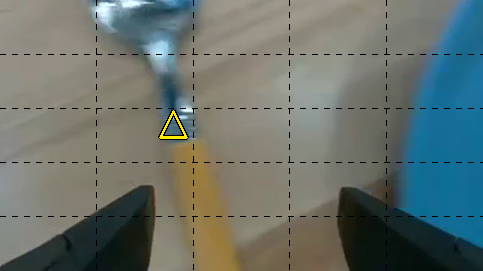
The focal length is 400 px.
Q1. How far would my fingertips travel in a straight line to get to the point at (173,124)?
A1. 5.8 cm

